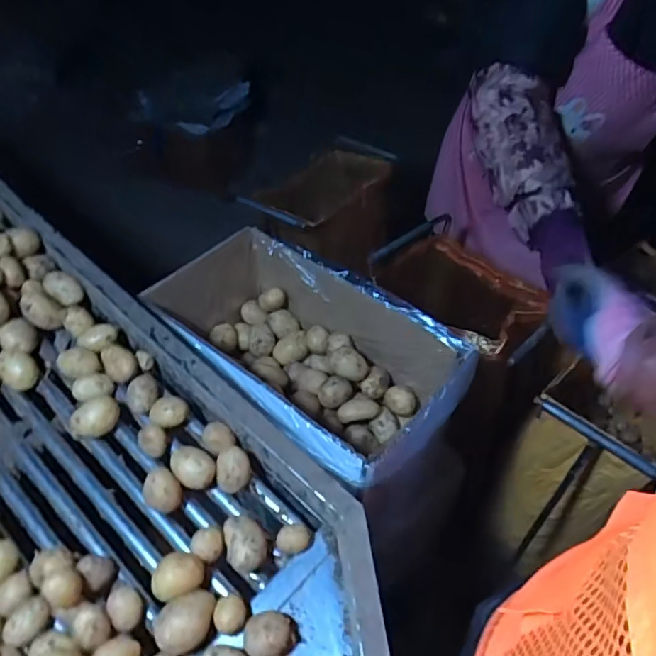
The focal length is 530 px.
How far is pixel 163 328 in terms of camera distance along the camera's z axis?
0.673 m

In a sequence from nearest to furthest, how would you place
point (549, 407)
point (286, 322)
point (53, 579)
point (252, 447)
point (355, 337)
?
point (53, 579) → point (252, 447) → point (549, 407) → point (355, 337) → point (286, 322)

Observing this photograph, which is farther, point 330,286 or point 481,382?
point 481,382

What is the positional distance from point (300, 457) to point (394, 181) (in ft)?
2.672

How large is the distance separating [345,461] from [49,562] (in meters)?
0.306

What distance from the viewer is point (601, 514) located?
864 millimetres

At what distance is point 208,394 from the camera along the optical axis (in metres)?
0.615

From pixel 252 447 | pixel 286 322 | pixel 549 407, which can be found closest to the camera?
pixel 252 447

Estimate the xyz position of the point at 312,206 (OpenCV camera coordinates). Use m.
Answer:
(-0.039, -0.305, 1.339)

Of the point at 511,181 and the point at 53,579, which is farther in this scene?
the point at 511,181

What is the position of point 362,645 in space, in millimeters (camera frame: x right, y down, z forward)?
(29, 271, 454)

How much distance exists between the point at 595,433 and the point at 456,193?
681mm

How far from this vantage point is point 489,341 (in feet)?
2.723

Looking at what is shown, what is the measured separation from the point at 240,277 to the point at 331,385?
25.5 centimetres

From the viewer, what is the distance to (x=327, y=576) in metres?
0.542

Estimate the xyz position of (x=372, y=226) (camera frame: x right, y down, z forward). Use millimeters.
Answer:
(110, -250, 1314)

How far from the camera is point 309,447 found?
2.052ft

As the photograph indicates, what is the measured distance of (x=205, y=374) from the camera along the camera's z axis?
0.626 meters

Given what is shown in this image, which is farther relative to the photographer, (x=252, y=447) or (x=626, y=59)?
(x=626, y=59)

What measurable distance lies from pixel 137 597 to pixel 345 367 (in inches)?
15.82

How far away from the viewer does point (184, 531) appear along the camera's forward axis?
56.5 cm

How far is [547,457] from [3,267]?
0.845 m

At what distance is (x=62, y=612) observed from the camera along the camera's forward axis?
0.488 metres
